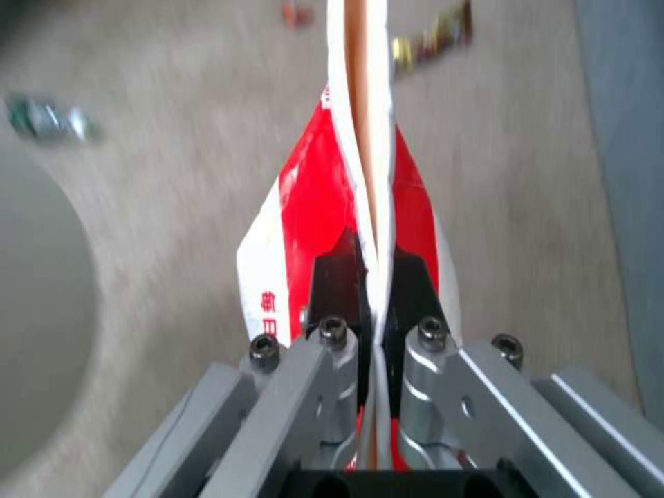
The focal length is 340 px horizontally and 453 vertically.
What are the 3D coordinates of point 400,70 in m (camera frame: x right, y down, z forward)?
(0.137, -0.267, 0.670)

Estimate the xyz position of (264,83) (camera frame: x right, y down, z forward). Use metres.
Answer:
(-0.145, -0.270, 0.729)

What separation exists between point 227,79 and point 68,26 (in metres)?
0.597

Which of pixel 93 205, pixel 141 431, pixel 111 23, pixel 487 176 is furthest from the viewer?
pixel 111 23

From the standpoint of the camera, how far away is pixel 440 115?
2.008ft

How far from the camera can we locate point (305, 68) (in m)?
0.729

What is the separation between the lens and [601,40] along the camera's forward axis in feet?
1.554

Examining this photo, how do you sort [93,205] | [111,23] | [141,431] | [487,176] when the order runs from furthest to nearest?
[111,23]
[93,205]
[487,176]
[141,431]

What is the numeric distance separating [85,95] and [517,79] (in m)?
0.963

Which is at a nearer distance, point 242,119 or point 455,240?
point 455,240

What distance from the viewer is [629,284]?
1.257 ft

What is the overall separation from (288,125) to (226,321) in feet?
1.038

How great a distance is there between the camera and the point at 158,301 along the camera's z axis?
1.708 ft

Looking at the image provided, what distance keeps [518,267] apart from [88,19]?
120.7 centimetres

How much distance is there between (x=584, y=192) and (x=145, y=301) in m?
0.679

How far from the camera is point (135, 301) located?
0.526 meters

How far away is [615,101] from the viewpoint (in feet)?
1.398

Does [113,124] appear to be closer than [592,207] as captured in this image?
No

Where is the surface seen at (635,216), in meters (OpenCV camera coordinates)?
(0.341, -0.028, 0.372)

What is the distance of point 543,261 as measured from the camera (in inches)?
18.12

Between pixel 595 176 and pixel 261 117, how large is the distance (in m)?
0.581

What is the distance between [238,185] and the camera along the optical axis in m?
0.602
